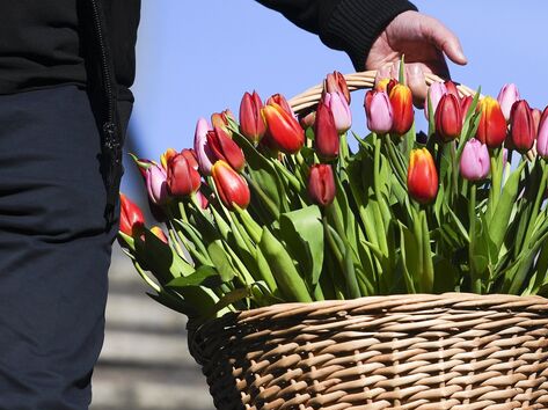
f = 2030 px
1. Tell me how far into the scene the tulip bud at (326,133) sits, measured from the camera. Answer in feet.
approximately 6.8 ft
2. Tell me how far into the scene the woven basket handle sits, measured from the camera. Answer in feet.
approximately 7.6 ft
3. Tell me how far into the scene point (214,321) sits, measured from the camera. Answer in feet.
approximately 7.0 ft
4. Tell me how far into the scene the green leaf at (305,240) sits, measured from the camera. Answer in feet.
approximately 6.8 ft
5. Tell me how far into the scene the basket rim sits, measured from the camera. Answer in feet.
approximately 6.6 ft
